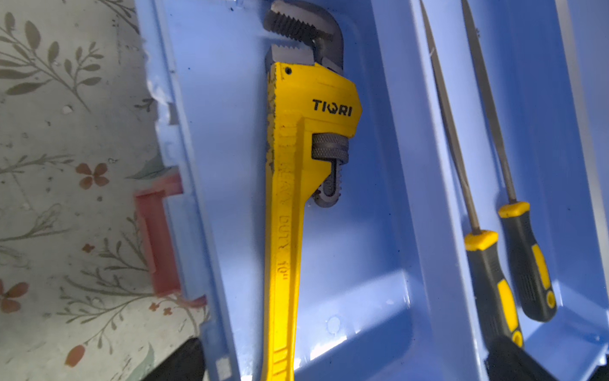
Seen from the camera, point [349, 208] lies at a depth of 20.7 centimetres.
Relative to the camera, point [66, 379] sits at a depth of 14.5 centimetres.
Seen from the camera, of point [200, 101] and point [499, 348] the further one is point [200, 101].
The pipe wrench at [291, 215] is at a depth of 17.6 centimetres.
